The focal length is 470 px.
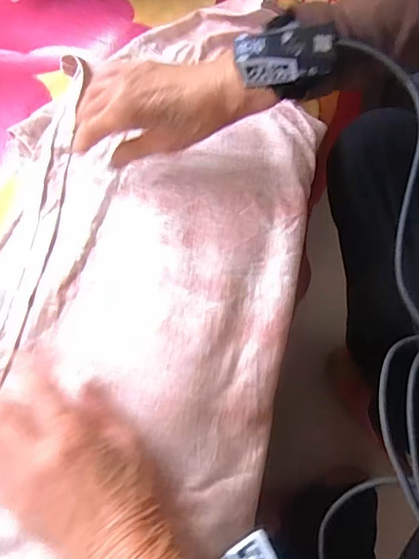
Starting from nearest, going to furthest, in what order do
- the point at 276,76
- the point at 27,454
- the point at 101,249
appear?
the point at 276,76 < the point at 27,454 < the point at 101,249

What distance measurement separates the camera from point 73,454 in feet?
1.031

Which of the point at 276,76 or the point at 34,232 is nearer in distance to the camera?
the point at 276,76

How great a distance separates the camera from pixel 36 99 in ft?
1.693

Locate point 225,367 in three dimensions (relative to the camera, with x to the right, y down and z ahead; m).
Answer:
(0.019, 0.066, 0.390)

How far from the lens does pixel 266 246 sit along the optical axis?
1.373ft

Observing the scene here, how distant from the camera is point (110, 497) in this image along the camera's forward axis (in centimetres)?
31.3

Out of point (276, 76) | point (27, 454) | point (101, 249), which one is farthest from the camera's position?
point (101, 249)

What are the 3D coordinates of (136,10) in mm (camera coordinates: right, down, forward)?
(-87, -344, 576)

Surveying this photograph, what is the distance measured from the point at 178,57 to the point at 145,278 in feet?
0.858

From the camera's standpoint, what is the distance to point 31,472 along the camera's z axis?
324 mm

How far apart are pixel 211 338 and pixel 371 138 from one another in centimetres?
26.2

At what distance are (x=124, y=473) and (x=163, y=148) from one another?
234 millimetres

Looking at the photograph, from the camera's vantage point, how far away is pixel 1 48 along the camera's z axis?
565mm

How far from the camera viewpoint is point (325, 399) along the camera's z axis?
0.779 metres

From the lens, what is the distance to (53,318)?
16.30 inches

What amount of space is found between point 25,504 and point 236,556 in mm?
130

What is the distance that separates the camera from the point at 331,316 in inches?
30.49

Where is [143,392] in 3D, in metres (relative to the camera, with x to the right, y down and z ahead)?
(-0.042, 0.079, 0.376)

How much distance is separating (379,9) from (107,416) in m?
0.344

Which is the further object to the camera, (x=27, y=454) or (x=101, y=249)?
(x=101, y=249)

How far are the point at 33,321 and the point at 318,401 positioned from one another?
0.515 meters
